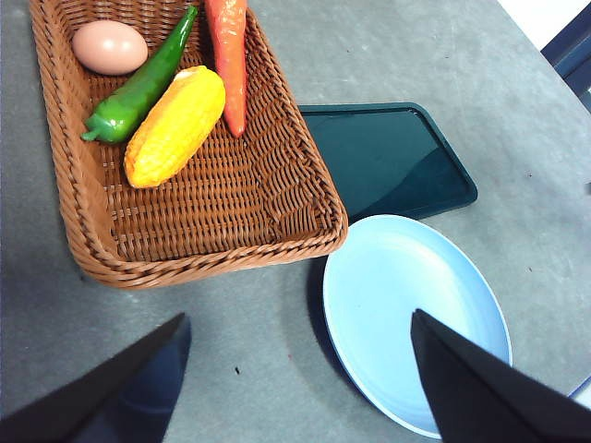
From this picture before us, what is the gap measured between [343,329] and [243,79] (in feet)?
0.808

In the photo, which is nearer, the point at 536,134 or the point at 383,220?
the point at 383,220

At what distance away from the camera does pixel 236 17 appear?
0.386 meters

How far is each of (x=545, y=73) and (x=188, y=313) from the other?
0.921 metres

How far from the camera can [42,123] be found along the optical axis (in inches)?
13.34

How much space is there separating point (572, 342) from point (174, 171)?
0.477 m

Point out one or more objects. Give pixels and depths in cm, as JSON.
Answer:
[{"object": "carrot", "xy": [229, 57], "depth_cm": 38.7}, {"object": "tray", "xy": [383, 157], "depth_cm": 50.3}, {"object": "basket", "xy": [208, 215], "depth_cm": 34.9}, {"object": "green pepper", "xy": [141, 85], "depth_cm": 34.9}]

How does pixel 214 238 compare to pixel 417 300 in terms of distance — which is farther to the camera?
pixel 417 300

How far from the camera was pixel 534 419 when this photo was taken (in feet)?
0.228

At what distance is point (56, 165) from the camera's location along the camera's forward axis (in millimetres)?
258

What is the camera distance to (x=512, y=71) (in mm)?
823

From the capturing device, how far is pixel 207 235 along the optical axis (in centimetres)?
33.9

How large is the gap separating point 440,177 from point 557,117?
0.433 metres

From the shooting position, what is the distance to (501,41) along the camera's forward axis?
34.74 inches

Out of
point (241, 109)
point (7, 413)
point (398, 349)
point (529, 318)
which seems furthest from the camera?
point (529, 318)

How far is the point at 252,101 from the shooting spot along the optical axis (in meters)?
0.407

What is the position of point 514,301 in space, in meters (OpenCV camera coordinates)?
(0.241, 0.090, 0.480)

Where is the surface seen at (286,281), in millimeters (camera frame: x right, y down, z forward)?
(-14, 52, 362)
